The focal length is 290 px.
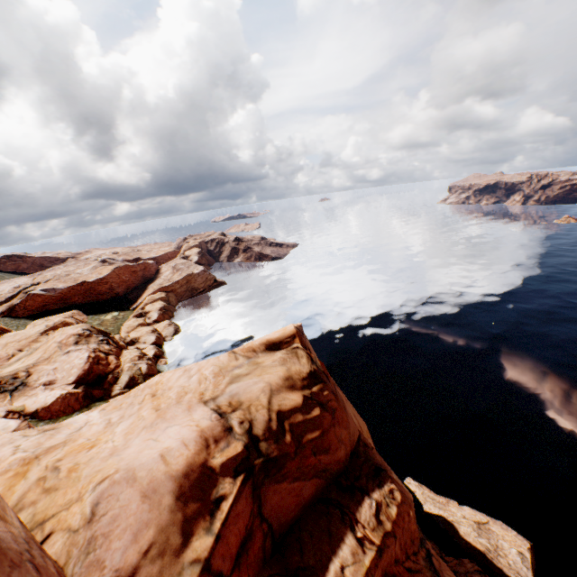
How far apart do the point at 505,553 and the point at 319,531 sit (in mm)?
19592

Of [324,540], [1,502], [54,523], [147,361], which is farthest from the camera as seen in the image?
[147,361]

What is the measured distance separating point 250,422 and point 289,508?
3.62 meters

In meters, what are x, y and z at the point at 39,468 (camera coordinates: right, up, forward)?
(-8.49, -6.12, 9.82)

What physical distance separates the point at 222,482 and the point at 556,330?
5894 cm

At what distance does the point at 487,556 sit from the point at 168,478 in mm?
23770

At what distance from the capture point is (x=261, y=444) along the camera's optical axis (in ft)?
38.0

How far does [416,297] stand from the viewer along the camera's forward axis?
6500 centimetres

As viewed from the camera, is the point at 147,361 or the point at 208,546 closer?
the point at 208,546

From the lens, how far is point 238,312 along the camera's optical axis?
70875 mm

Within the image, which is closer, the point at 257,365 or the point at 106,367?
the point at 257,365

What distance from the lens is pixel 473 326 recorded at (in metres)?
51.1

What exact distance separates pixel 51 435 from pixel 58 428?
59cm

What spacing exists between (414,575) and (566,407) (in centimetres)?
3484

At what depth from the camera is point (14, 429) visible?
54.4 ft

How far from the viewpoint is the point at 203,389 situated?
46.0ft

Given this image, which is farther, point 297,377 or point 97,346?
point 97,346

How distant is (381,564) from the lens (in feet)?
35.1

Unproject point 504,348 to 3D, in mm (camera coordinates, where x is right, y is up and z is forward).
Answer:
(33259, -9235, 44438)

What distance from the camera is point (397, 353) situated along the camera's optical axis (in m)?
46.8

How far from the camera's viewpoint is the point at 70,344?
46344 mm

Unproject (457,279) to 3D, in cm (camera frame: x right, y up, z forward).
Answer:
(4211, 236, 7188)

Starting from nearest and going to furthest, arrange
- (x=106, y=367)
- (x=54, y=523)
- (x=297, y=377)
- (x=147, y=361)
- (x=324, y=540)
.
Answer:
1. (x=54, y=523)
2. (x=324, y=540)
3. (x=297, y=377)
4. (x=106, y=367)
5. (x=147, y=361)
